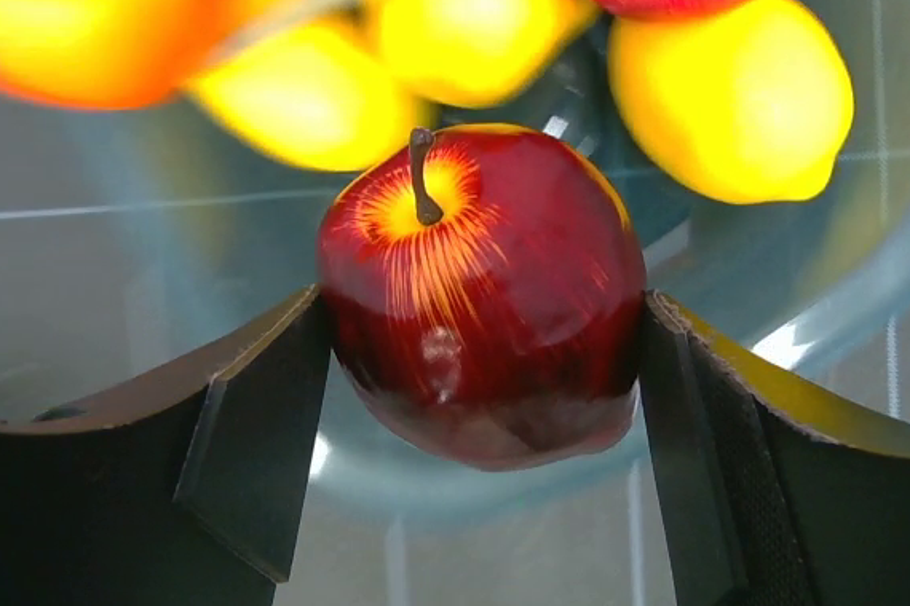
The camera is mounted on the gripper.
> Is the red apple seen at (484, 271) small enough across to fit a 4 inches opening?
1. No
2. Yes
2
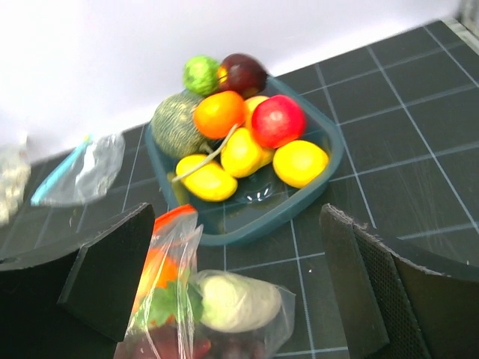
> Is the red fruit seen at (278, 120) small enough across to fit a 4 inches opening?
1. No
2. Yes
2
